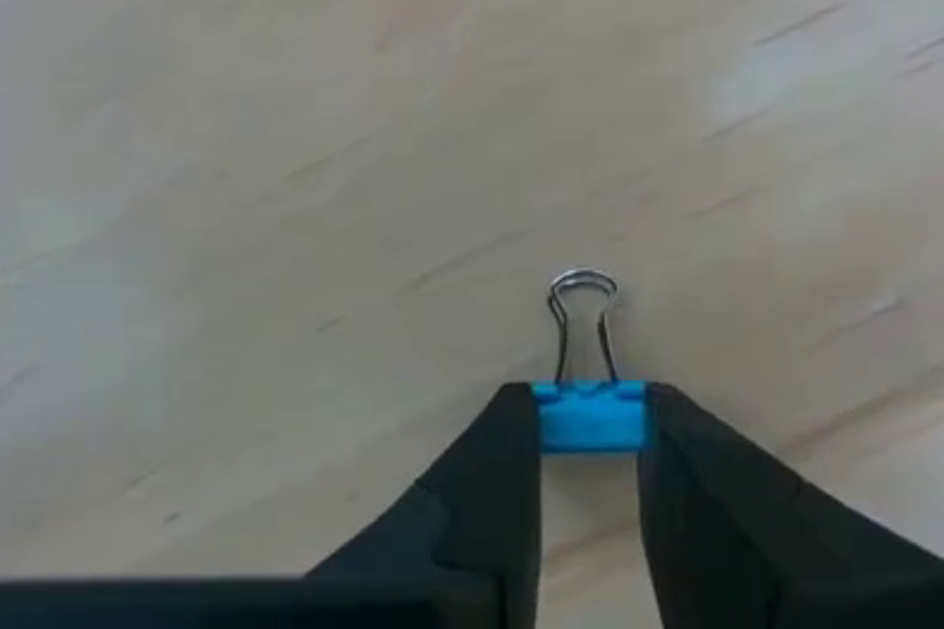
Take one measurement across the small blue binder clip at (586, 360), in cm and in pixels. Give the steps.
True span: about 2.4 cm
Endpoints: (578, 268), (595, 452)
Span in the image = sqrt((595 - 578)^2 + (452 - 268)^2) = 185 px
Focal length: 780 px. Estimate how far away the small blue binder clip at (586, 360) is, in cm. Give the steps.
Distance from the camera = focal length * true span / span in the image = 780 * 2.4 / 185 = 10.1 cm
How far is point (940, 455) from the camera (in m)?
0.113
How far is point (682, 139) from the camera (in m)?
0.095
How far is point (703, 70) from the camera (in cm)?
9.2
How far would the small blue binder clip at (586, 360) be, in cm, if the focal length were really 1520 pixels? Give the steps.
Distance from the camera = focal length * true span / span in the image = 1520 * 2.4 / 185 = 19.7 cm
